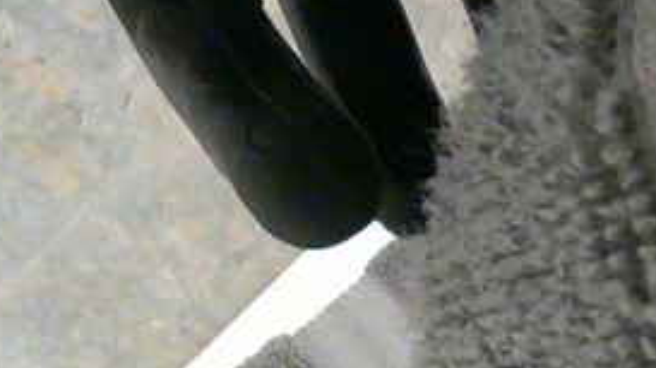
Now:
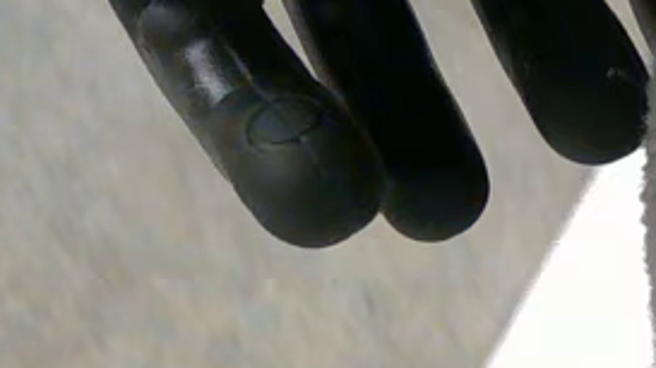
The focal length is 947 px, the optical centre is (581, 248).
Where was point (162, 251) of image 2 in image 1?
out of view
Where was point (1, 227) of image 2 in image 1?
out of view
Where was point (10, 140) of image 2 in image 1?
out of view
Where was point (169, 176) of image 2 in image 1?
out of view
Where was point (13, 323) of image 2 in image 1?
out of view
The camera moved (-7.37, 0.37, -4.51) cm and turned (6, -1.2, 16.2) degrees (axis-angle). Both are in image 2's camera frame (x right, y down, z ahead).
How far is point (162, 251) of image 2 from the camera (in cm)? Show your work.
Match in image 1: out of view, so can't triangulate
Depth by eye ≈ 63.5 cm
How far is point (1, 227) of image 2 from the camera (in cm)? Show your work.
Match in image 1: out of view, so can't triangulate
Depth by eye ≈ 60.0 cm
